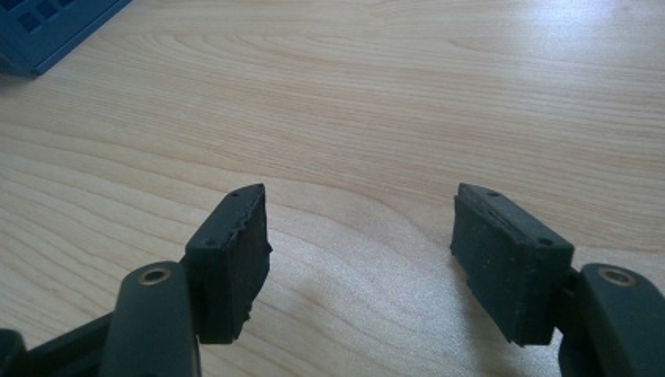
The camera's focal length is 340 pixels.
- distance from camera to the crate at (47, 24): 27 cm
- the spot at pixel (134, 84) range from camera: 23 cm
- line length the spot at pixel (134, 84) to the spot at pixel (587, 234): 26 cm
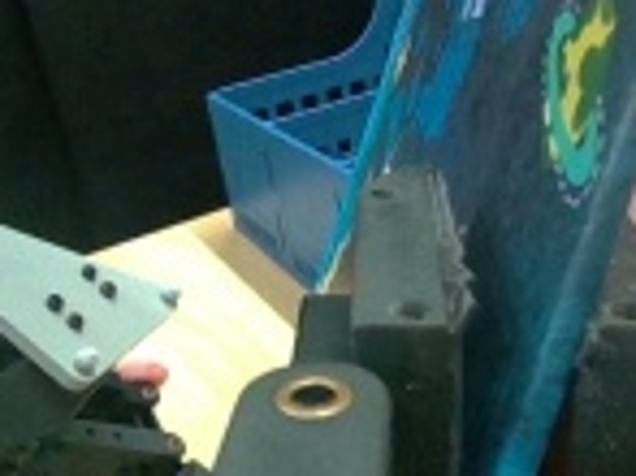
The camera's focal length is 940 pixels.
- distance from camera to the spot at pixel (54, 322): 24 cm
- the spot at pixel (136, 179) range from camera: 139 cm
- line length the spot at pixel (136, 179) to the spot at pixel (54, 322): 116 cm
